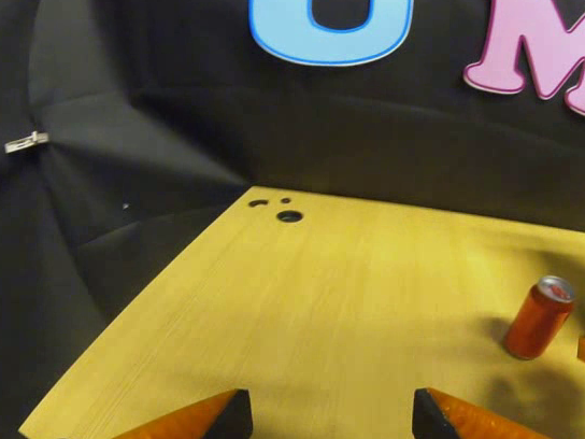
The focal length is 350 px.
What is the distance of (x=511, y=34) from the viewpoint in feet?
1.460

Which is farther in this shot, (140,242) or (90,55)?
(140,242)

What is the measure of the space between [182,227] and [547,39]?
0.933 metres

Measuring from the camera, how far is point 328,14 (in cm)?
51.5

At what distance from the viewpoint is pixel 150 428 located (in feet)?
0.344

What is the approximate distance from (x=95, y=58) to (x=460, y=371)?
91.0cm

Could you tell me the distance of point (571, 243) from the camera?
613 mm

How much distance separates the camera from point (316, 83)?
0.612 m

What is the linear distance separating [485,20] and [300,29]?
1.106 feet

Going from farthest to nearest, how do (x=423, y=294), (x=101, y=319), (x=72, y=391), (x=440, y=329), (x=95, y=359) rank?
1. (x=101, y=319)
2. (x=423, y=294)
3. (x=440, y=329)
4. (x=95, y=359)
5. (x=72, y=391)

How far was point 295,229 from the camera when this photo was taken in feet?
2.162

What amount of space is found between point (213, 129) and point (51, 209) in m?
0.405

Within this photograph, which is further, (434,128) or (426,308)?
(434,128)

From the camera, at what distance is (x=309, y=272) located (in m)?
0.531

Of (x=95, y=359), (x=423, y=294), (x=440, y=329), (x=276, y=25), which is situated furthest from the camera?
(x=276, y=25)

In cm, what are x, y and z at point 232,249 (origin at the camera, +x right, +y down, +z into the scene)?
(-10.5, 5.7, 59.4)

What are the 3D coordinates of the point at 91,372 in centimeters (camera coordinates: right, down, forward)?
(-24.9, 20.0, 32.6)

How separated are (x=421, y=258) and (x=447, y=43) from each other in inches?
17.77

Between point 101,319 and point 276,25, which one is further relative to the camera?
point 101,319

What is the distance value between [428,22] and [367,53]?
0.134m

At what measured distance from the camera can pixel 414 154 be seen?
0.655 m

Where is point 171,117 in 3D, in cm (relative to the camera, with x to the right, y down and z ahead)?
(-27.5, -26.1, 71.5)

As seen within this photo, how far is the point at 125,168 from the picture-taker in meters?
0.711
